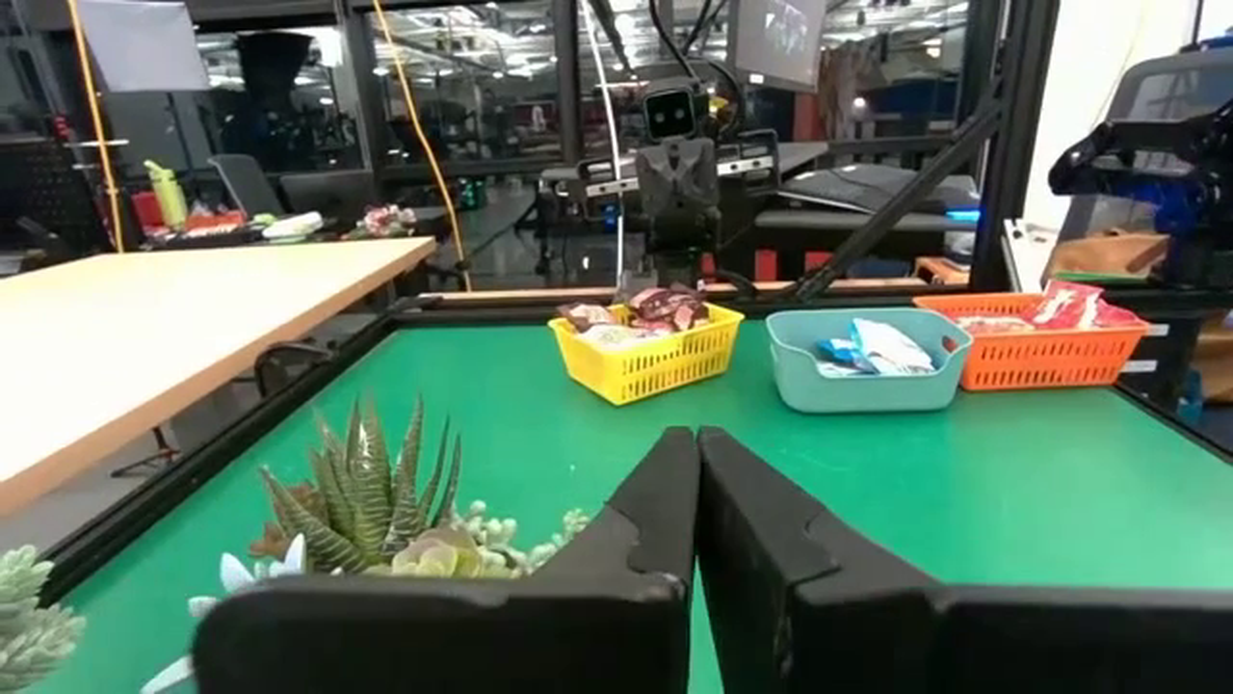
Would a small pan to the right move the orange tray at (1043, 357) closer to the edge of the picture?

No

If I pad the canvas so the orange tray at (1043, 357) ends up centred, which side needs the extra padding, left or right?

Right

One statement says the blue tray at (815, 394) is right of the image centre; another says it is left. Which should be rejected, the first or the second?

The second

